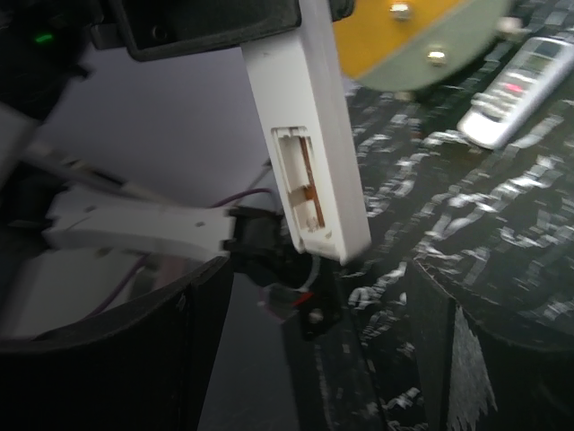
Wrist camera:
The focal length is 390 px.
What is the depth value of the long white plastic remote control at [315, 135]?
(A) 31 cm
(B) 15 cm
(B) 15 cm
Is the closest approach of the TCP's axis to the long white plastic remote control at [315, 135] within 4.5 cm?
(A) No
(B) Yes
(B) Yes
